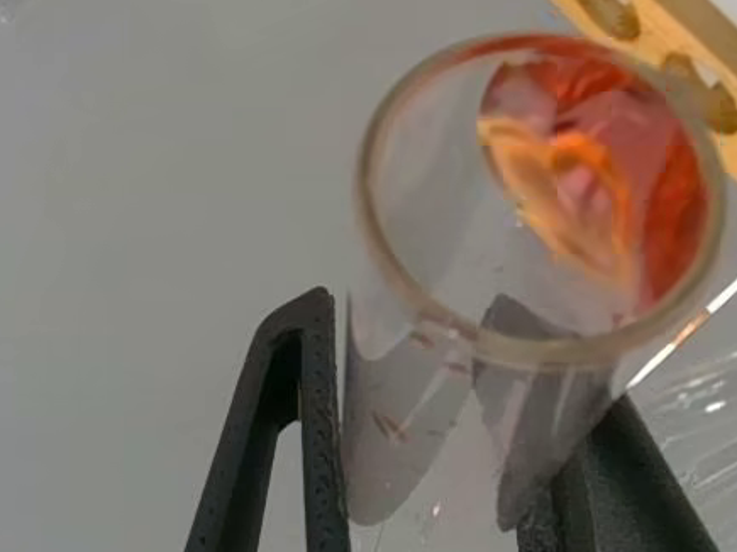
Checking: how far is the spot at pixel (143, 539) from my camera right now?
A: 794 mm
B: 435 mm
C: 238 mm
Answer:
B
At what distance from the camera does the spot at pixel (27, 529) appear?
A: 437 mm
B: 209 mm
C: 100 mm
Answer:
A
From where this photo was taken, how far away is the spot at pixel (126, 73)?
A: 2073 mm
B: 990 mm
C: 4340 mm
D: 473 mm
Answer:
D
Tell me the distance from the camera to the spot at pixel (171, 227).
A: 269 mm
B: 782 mm
C: 1335 mm
D: 459 mm
Answer:
D
At what distance from the camera does the spot at pixel (200, 100) appear?
A: 469 mm
B: 234 mm
Answer:
A
